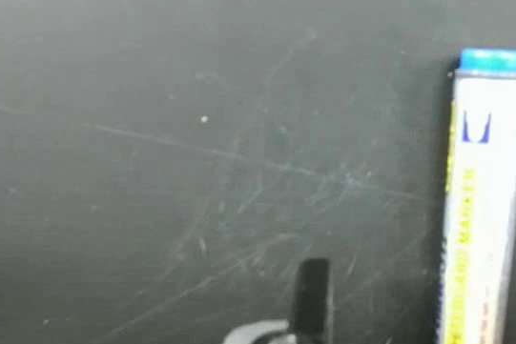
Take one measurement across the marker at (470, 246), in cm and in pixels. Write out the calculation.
True size ≈ 1.9 cm
Edge pixels: (441, 244), (513, 251)
Size in pixels = √((513 − 441)² + (251 − 244)²) = 72 px
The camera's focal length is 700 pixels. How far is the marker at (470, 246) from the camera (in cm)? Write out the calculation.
Distance from the camera = focal length × true size / size in pixels = 700 × 1.9 / 72 = 18.5 cm
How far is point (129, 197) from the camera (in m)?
0.188
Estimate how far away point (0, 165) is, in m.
0.185
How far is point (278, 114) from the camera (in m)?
0.184
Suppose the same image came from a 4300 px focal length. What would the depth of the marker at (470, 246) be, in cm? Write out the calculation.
Distance from the camera = focal length × true size / size in pixels = 4300 × 1.9 / 72 = 113.5 cm
